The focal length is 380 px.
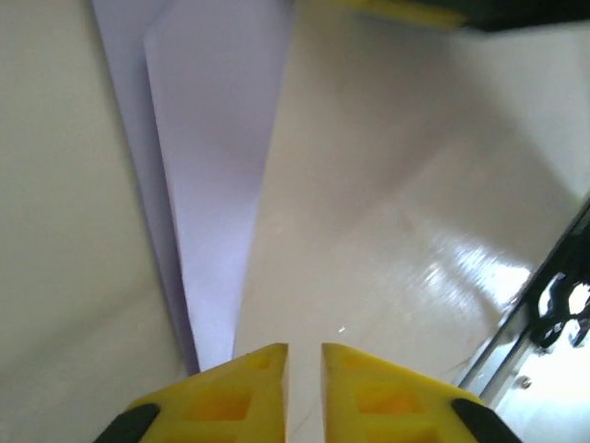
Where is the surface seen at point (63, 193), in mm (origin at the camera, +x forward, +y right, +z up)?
(101, -62, 7)

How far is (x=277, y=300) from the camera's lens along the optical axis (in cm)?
14.7

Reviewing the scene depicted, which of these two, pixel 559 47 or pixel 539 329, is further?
pixel 539 329

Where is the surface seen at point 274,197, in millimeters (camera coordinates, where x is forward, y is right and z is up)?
(139, -8, 9)

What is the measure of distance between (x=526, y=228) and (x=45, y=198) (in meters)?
0.28

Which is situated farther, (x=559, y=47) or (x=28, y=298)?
(x=559, y=47)

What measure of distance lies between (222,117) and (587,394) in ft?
1.63

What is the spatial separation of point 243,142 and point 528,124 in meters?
0.21

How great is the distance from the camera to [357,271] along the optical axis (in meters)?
0.17

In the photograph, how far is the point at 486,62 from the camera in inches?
8.07

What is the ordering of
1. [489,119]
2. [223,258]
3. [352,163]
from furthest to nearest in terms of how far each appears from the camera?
[489,119] > [352,163] > [223,258]

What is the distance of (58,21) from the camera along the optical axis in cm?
9.5

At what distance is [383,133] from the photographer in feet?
0.55

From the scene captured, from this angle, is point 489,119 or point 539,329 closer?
point 489,119

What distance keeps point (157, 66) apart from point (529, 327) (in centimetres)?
31.4

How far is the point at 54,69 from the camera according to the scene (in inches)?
3.77

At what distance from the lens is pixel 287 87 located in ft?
0.45

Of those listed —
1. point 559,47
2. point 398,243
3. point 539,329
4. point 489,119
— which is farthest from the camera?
point 539,329

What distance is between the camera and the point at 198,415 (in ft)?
0.22

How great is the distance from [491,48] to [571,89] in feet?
0.38

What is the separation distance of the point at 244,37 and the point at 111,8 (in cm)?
4.0

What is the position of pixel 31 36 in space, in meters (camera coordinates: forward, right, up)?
(0.092, -0.064, 0.045)

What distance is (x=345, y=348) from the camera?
86 millimetres
